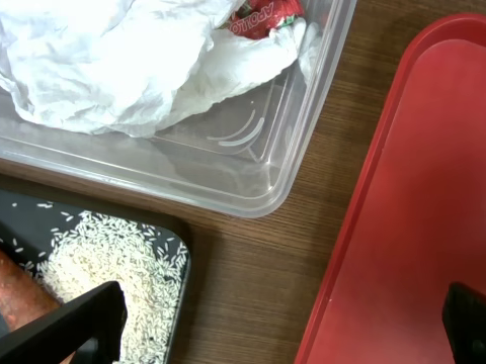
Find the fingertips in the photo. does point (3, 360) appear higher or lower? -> lower
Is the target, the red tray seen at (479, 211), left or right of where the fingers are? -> right
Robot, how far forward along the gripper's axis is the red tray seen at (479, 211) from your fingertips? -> 16.3 cm
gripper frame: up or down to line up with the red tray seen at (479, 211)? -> down
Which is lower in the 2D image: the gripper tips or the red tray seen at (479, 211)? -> the gripper tips
